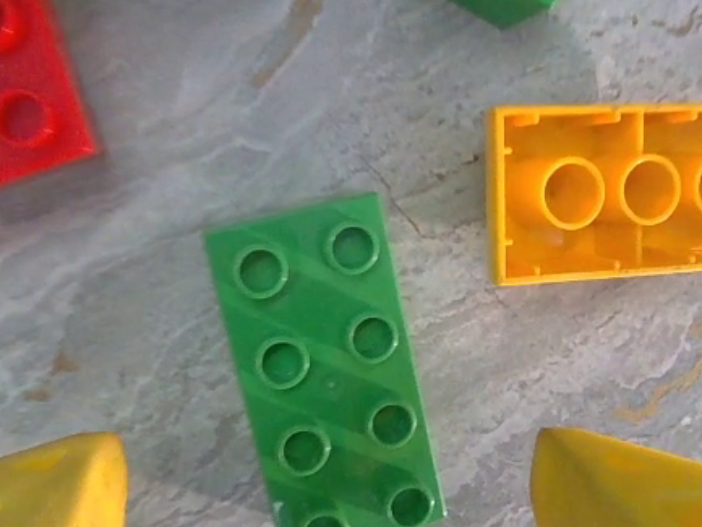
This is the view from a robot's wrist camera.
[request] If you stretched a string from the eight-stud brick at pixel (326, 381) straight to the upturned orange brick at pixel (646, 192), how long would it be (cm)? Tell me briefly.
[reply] I get 7.1 cm.
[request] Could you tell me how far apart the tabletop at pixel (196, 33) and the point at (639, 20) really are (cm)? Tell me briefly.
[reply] Estimated: 9.6 cm.
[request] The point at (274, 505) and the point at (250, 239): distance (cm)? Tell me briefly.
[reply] Approximately 4.8 cm.
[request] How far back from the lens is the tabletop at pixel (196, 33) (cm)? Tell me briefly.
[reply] It's 11.9 cm away.
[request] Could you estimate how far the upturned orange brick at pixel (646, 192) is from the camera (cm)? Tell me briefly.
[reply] Maybe 12.5 cm.
